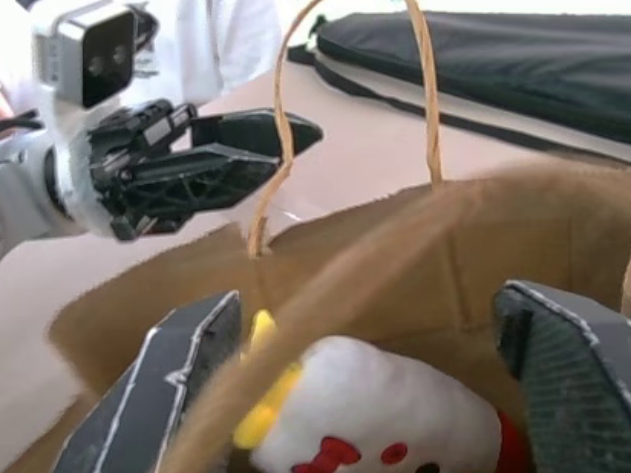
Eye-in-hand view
How much distance separates the camera from the spot at [77, 126]? Tell me briefly.
Answer:
299 mm or so.
How much distance separates the camera from the spot at [417, 424]? Tell me briefly.
Answer:
216 mm or so.
How much distance separates the camera from the spot at [348, 61]? Tell me briefly.
Answer:
714 mm or so.
How much distance separates the camera from the spot at [233, 348]? Tell me briefly.
Answer:
91 mm or so.
How much distance separates the camera from the spot at [94, 215]? Tell me briefly.
Answer:
304 mm or so.
How much distance separates the camera from the spot at [164, 8]? Tell me briefly.
Answer:
928 mm or so.
